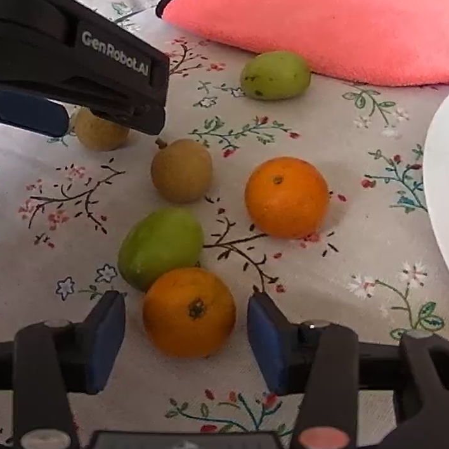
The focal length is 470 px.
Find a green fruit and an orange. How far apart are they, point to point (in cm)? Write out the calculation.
Green fruit: pixel (163, 241), depth ≈ 17.3 cm
Orange: pixel (286, 190), depth ≈ 17.4 cm
Offset in the image plane ≈ 5.0 cm
Depth offset = 17.4 − 17.3 = 0.1 cm
Distance = √(offset in the image plane² + depth offset²) = √(5.0² + 0.1²) = 5.0 cm
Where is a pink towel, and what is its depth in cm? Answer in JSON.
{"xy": [378, 30], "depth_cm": 24.4}
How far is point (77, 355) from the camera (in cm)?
9.0
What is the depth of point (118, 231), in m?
0.209
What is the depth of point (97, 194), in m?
0.226
